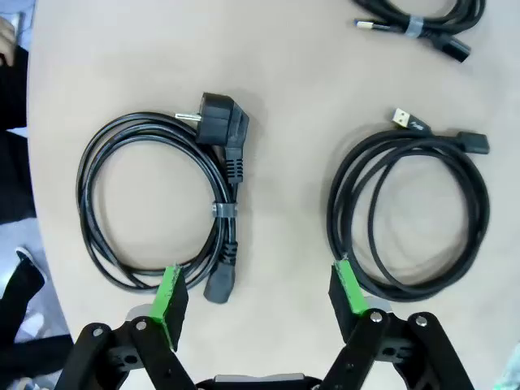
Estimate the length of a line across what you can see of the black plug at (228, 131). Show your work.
Real size ≈ 3.2 cm
Endpoints: (212, 144), (247, 116)
Size in pixels = √((247 − 212)² + (144 − 116)²) = 45 px
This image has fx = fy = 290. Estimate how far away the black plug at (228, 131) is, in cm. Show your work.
Depth = focal length × real size ÷ size in pixels = 290 × 3.2 ÷ 45 = 20.6 cm
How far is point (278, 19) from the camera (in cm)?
20.1
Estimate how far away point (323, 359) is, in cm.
26.7
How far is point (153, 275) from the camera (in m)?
0.256
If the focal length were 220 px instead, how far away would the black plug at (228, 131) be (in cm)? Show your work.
Depth = focal length × real size ÷ size in pixels = 220 × 3.2 ÷ 45 = 15.6 cm
